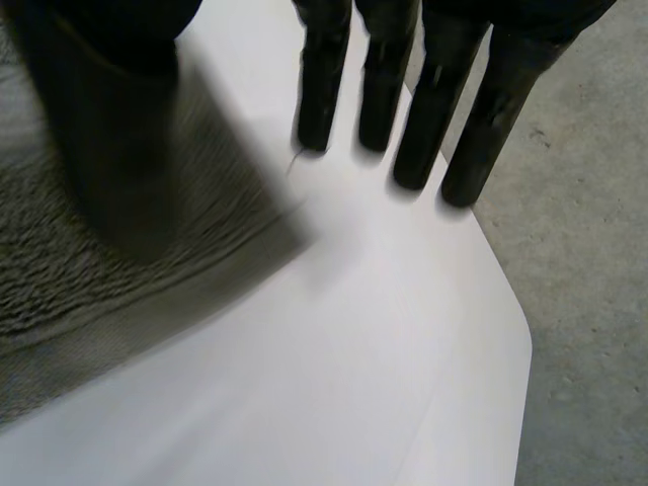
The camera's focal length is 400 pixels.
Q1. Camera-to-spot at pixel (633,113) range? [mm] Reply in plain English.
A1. It's about 410 millimetres away.

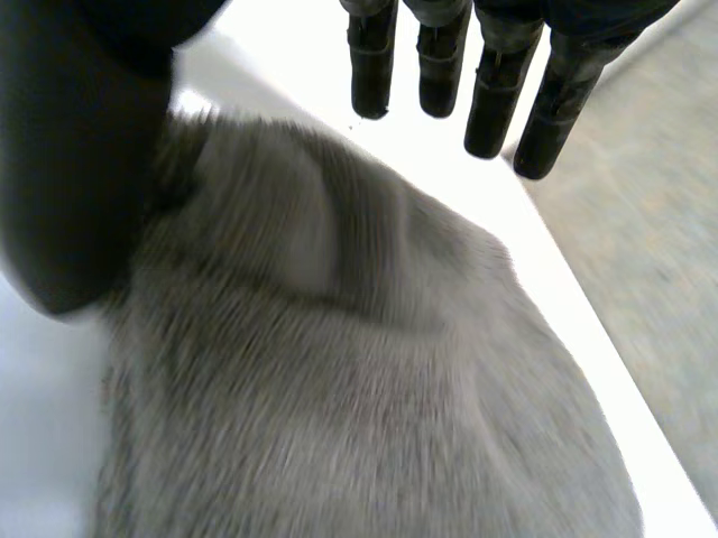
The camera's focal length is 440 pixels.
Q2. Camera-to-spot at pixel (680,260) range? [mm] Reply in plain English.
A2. It's about 591 millimetres away.

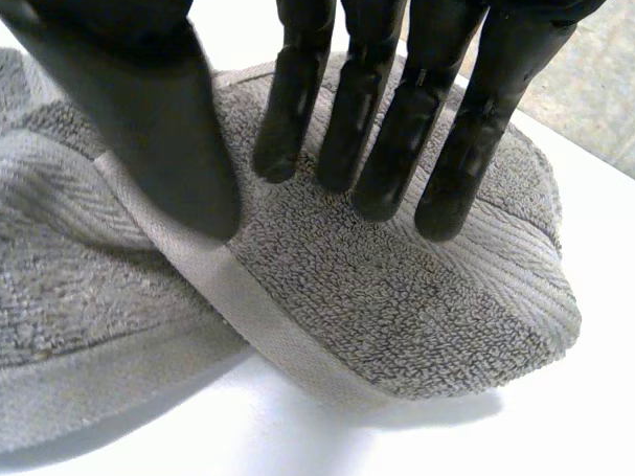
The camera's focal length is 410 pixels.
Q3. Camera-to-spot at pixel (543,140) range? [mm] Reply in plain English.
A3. It's about 619 millimetres away.

